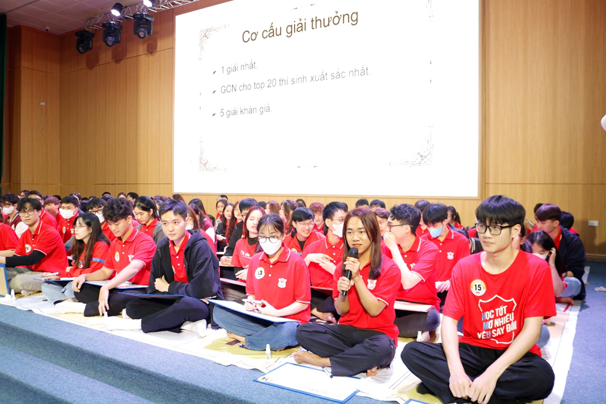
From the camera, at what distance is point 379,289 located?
2.44m

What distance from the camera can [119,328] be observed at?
3.22 metres

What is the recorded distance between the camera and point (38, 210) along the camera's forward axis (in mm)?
4285

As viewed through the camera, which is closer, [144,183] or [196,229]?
[196,229]

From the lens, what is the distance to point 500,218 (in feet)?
6.66

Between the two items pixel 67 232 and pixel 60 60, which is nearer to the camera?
pixel 67 232

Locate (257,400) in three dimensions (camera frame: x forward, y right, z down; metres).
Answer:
(2.12, -0.21, 0.91)

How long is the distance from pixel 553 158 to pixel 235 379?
5.45m

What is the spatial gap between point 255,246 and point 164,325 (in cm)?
105

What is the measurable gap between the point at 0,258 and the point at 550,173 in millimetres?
6446

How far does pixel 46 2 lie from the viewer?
1010 centimetres

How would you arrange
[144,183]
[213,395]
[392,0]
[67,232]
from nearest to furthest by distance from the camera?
[213,395], [67,232], [392,0], [144,183]

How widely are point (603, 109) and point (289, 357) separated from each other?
549cm

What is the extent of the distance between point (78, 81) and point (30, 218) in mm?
9030

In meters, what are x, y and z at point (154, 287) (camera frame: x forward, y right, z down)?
(3.40, -1.09, 0.63)

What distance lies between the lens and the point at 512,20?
6277 mm

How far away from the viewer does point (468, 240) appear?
377 centimetres

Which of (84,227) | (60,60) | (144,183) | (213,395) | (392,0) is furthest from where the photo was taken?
(60,60)

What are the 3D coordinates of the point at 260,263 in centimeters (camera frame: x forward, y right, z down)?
(299, -28, 40)

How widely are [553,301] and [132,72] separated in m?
10.6

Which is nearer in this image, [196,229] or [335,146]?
[196,229]

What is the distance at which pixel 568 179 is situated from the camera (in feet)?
20.1

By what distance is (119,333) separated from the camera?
10.4ft
